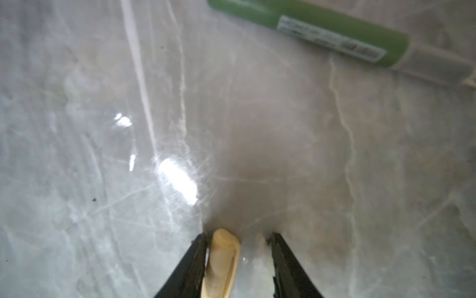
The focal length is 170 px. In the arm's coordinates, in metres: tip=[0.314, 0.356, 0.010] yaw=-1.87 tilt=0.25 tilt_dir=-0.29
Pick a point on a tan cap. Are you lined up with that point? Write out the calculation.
Tan cap: pixel (223, 248)
Spot straight below the gripper: (237, 244)
Gap right in the picture ≈ -0.007 m
Gap up in the picture ≈ 0.001 m
Picture right, in the arm's axes = (cos(yaw), sin(yaw)) = (cos(-1.87), sin(-1.87)) = (-0.295, -0.956)
Picture up, in the arm's axes = (-sin(yaw), cos(yaw)) = (0.956, -0.295)
Move = gap right × picture right + gap up × picture up = -0.007 × (-0.295, -0.956) + 0.001 × (0.956, -0.295) = (0.003, 0.006) m
Goal = tip + move = (0.314, 0.356) + (0.003, 0.006) = (0.317, 0.362) m
Distance to move = √(0.003² + 0.006²) = 0.007 m
Lined up (within 0.02 m)? 0.007 < 0.02, so yes
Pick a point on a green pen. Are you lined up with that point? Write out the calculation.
Green pen: pixel (334, 33)
Spot straight below the gripper: (237, 244)
Gap right in the picture ≈ 0.039 m
Gap up in the picture ≈ 0.097 m
Picture right, in the arm's axes = (cos(yaw), sin(yaw)) = (cos(-1.87), sin(-1.87)) = (-0.295, -0.956)
Picture up, in the arm's axes = (-sin(yaw), cos(yaw)) = (0.956, -0.295)
Move = gap right × picture right + gap up × picture up = 0.039 × (-0.295, -0.956) + 0.097 × (0.956, -0.295) = (0.081, -0.066) m
Goal = tip + move = (0.314, 0.356) + (0.081, -0.066) = (0.395, 0.290) m
Distance to move = √(0.081² + (-0.066)²) = 0.104 m
Lined up (within 0.02 m)? 0.104 ≥ 0.02, so no
